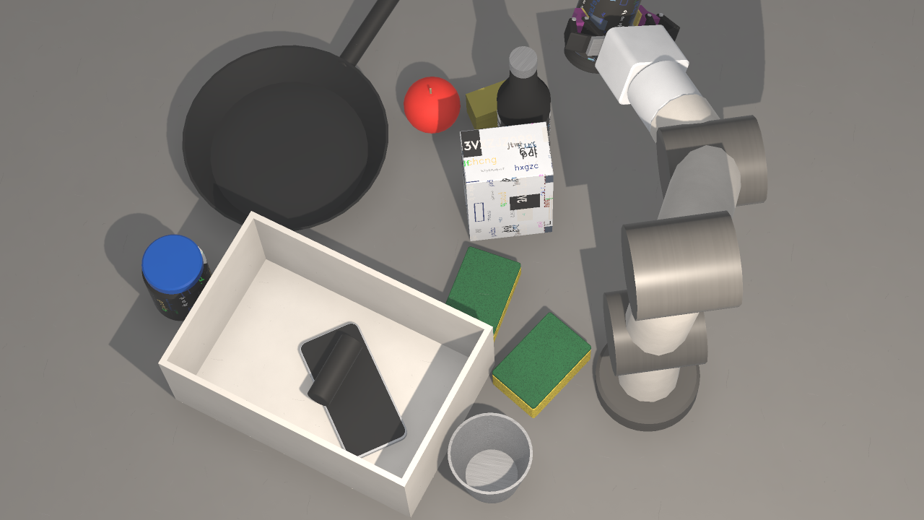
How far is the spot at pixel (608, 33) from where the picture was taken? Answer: 7.1 feet
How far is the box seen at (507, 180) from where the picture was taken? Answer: 7.4 feet
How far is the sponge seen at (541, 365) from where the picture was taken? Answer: 7.6 feet
